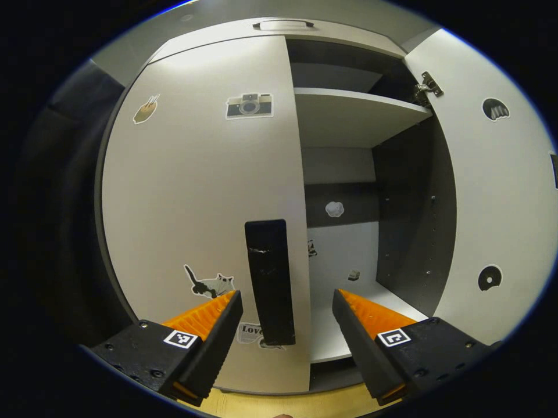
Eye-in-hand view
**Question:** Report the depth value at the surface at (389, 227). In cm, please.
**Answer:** The surface at (389, 227) appears at a camera distance of 40 cm.

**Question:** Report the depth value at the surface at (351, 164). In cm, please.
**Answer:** The surface at (351, 164) appears at a camera distance of 44 cm.

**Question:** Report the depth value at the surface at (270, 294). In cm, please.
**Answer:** The surface at (270, 294) appears at a camera distance of 13 cm.

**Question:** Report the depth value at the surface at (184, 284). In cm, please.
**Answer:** The surface at (184, 284) appears at a camera distance of 17 cm.

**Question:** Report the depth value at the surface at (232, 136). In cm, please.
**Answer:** The surface at (232, 136) appears at a camera distance of 16 cm.

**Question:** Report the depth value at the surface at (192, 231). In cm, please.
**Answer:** The surface at (192, 231) appears at a camera distance of 16 cm.

